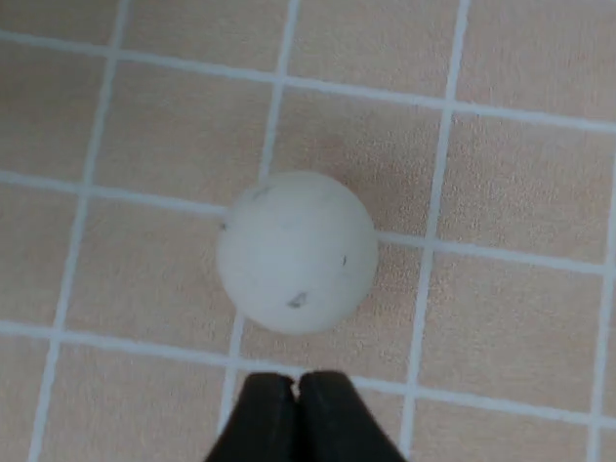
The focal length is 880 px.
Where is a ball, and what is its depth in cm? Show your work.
Position in the image: (297, 244)
Edges: (297, 172), (297, 333)
Size in pixels = 333 - 172 = 161 px
Real size ≈ 3.8 cm
Depth = focal length · real size / size in pixels = 880 · 3.8 / 161 = 20.8 cm
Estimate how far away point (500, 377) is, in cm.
23.3
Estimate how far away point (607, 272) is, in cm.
23.7
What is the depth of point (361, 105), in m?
0.245
